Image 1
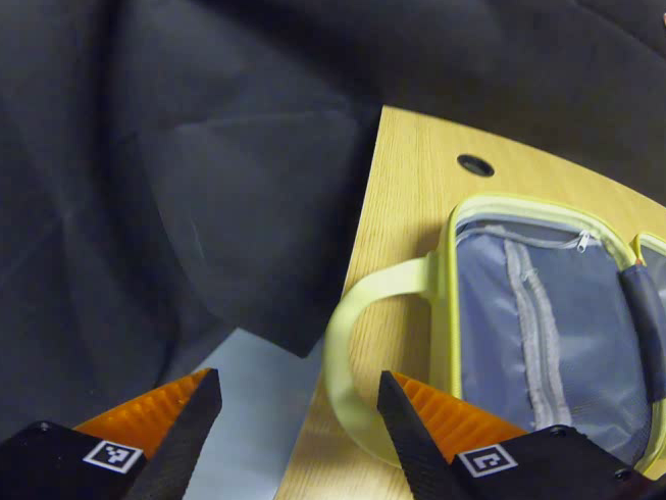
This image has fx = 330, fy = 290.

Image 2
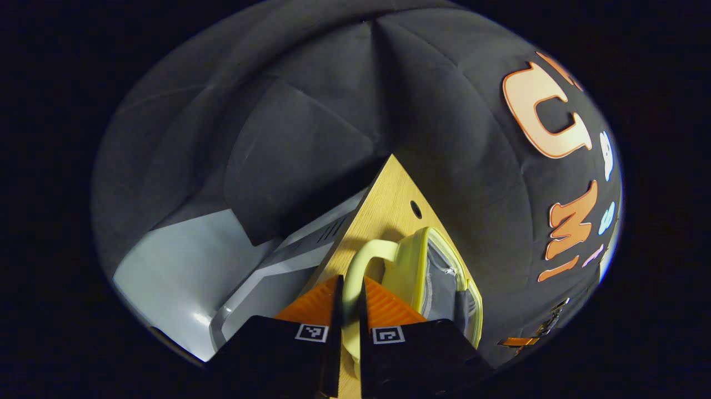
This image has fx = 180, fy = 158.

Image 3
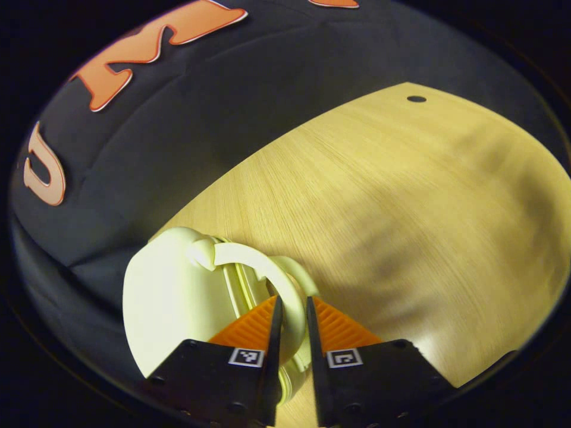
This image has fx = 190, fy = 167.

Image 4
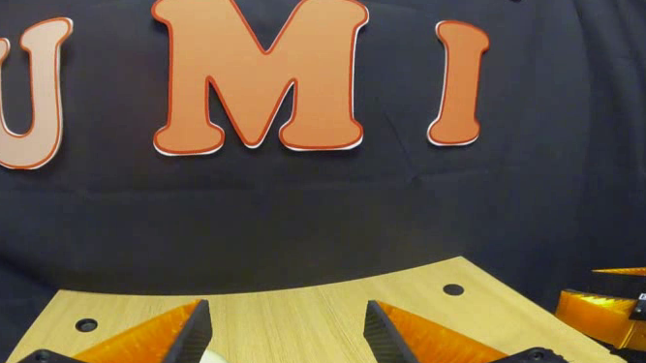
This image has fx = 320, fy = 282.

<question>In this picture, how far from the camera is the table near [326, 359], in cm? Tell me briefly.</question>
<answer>Maybe 41.9 centimeters.</answer>
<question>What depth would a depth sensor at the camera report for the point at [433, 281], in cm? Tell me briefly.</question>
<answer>Close to 63.7 centimeters.</answer>
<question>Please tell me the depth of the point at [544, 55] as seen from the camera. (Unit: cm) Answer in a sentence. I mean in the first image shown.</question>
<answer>The depth is 30.4 centimeters.</answer>
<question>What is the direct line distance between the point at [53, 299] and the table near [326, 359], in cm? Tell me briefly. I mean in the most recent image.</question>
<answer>60.6 centimeters or so.</answer>
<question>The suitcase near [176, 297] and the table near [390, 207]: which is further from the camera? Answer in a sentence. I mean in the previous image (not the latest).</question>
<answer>The table is deeper.</answer>
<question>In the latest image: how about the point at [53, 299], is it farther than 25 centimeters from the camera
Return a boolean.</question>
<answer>True</answer>
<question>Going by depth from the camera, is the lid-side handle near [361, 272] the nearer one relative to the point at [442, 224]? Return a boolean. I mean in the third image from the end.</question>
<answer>True</answer>
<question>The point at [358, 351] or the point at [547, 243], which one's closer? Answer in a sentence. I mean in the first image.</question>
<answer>The closer one is the point at [358, 351].</answer>
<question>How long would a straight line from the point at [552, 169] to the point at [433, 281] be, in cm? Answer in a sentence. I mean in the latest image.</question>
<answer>It comes to 49.6 centimeters.</answer>
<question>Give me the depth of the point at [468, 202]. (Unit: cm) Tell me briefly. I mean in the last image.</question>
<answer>Roughly 64.9 centimeters from the viewpoint.</answer>
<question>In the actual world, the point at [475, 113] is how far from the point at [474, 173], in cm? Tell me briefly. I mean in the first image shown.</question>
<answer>16.2 centimeters or so.</answer>
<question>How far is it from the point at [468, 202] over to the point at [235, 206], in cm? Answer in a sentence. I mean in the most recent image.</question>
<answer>It's about 49.9 centimeters.</answer>
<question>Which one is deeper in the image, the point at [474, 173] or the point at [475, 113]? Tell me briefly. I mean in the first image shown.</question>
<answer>The point at [475, 113], I'd say.</answer>
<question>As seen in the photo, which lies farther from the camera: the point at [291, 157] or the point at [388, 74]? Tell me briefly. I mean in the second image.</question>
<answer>Farther: the point at [291, 157]</answer>
